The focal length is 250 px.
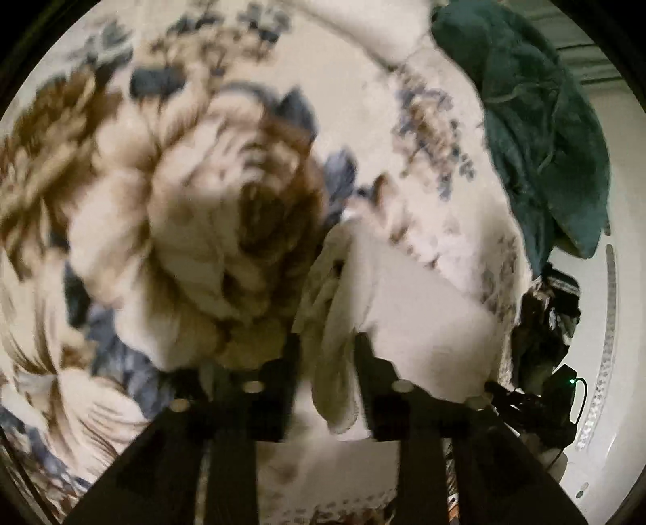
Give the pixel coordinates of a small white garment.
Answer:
(403, 315)

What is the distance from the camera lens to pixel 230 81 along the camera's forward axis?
0.136 meters

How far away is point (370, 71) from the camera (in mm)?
216

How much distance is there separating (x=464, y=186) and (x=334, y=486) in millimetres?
420

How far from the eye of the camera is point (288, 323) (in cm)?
17.2

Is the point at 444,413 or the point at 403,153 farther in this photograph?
the point at 403,153

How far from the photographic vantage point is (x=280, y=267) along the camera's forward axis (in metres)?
0.169

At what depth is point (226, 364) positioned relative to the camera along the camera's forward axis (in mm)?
147

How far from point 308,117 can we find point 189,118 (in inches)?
3.85

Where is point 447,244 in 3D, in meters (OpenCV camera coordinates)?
(0.150, -0.035, 0.275)

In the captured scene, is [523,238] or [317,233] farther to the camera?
[523,238]

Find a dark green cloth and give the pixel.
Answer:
(537, 120)

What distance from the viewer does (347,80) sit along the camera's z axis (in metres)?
0.199

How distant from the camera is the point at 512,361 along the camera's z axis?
1.478 feet

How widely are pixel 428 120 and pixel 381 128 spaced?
0.353ft

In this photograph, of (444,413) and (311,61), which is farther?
(311,61)

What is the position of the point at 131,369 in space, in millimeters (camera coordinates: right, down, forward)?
(-116, 58, 106)

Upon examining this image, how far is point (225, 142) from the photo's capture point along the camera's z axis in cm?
14.1

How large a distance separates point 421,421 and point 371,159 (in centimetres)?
21.7

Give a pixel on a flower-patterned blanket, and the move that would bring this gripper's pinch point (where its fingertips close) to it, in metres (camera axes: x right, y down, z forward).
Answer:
[120, 194], offset (-0.122, -0.082, -0.026)
